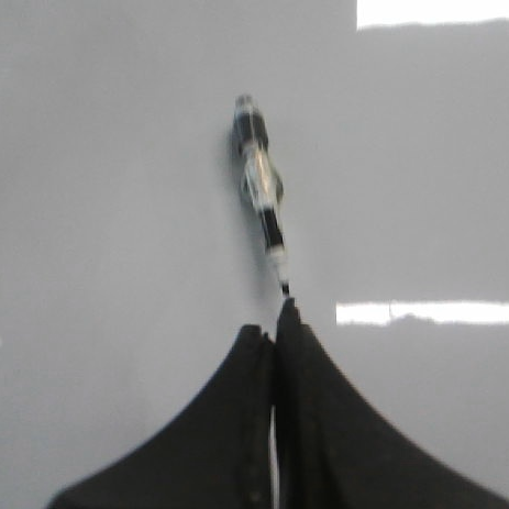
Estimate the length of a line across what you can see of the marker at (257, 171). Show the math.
Actual size ≈ 13.6 cm
Edge pixels: (237, 99), (288, 282)
Size in pixels = √((288 − 237)² + (282 − 99)²) = 190 px
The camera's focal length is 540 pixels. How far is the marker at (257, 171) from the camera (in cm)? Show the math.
Distance = focal length × actual size ÷ size in pixels = 540 × 13.6 ÷ 190 = 38.7 cm
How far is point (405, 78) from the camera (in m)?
0.40
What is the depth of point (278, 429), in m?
0.11
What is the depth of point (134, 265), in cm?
38.9
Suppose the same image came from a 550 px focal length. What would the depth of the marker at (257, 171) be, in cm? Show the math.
Distance = focal length × actual size ÷ size in pixels = 550 × 13.6 ÷ 190 = 39.4 cm
